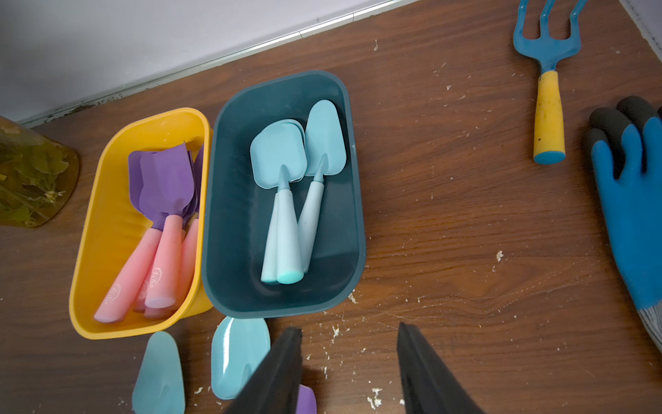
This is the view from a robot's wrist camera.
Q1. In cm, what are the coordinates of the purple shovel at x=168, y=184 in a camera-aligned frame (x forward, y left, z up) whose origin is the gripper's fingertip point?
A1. 22.9, 24.3, 8.1

